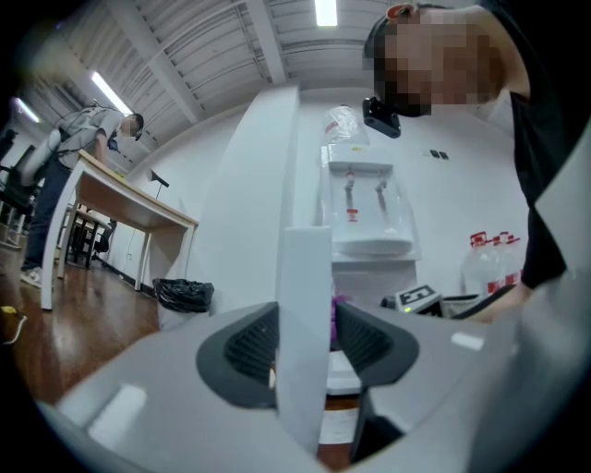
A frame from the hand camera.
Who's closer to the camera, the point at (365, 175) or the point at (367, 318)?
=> The point at (367, 318).
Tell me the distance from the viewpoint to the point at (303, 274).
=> About 10.9cm.
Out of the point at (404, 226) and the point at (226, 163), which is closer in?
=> The point at (404, 226).
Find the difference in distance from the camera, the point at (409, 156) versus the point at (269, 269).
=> About 31.2cm.
